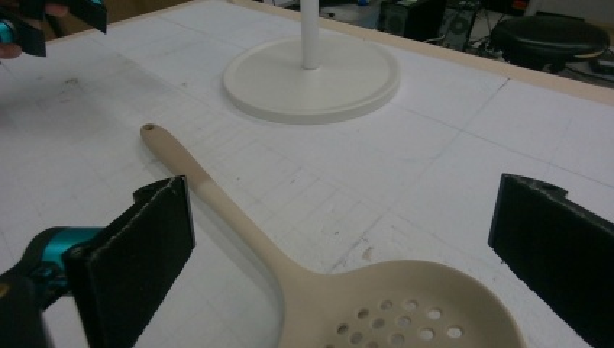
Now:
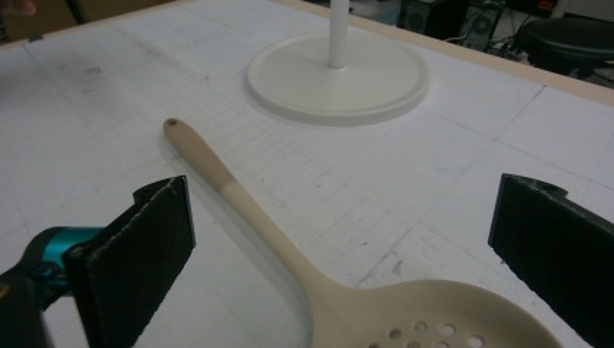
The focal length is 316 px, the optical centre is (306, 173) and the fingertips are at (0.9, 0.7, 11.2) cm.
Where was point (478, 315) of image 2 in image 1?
[440, 290]
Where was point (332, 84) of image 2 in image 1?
[306, 85]
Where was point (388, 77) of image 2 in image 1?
[361, 76]
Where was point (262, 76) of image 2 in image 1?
[239, 80]
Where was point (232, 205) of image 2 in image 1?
[209, 203]
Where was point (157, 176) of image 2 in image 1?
[135, 179]
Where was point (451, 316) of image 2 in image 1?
[415, 293]
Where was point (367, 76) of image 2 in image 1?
[340, 75]
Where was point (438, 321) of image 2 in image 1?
[402, 298]
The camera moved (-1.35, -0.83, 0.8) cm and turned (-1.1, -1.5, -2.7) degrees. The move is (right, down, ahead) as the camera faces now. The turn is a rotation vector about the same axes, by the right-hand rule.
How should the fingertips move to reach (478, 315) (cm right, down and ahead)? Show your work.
In image 1: (440, 290)
Lens distortion: small
Corrected for the turn = (440, 290) rotated by (1.1, 1.5, 2.7) degrees = (443, 291)
Shift in x = 443 - 478 = -35 px
Pixels from centre = 443 - 306 = 137 px
Depth = (focal length * move right - pixels from centre * move ahead) / shift = (316 * (-1.35) - 137 * 0.8) / (-35) = (-426.6 - 109.6) / (-35) = -536.2 / (-35) = 15.3 cm
Right of the camera = (x - centre x) * depth / focal length = (478 - 306) * 15.3 / 316 = 8.3 cm
Down from the camera = (y - centre y) * depth / focal length = (315 - 173) * 15.3 / 316 = 6.9 cm
From the fingertips = (right, down, depth) - fingertips = (8.3, 6.9, 15.3) - (0.9, 0.7, 11.2) = (7.4, 6.2, 4.1) cm
Between the fingers? no
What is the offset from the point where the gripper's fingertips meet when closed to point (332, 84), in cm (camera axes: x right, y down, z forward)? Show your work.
In image 1: (306, 85)
Lens distortion: small
Corrected for the turn = (306, 85) rotated by (1.1, 1.5, 2.7) degrees = (319, 79)
Shift in x = 319 - 332 = -13 px
Pixels from centre = 319 - 306 = 13 px
Depth = (focal length * move right - pixels from centre * move ahead) / shift = (316 * (-1.35) - 13 * 0.8) / (-13) = (-426.6 - 10.4) / (-13) = -437 / (-13) = 33.6 cm
Right of the camera = (x - centre x) * depth / focal length = (332 - 306) * 33.6 / 316 = 2.8 cm
Down from the camera = (y - centre y) * depth / focal length = (84 - 173) * 33.6 / 316 = -9.5 cm
From the fingertips = (right, down, depth) - fingertips = (2.8, -9.5, 33.6) - (0.9, 0.7, 11.2) = (1.9, -10.2, 22.4) cm
Between the fingers? no
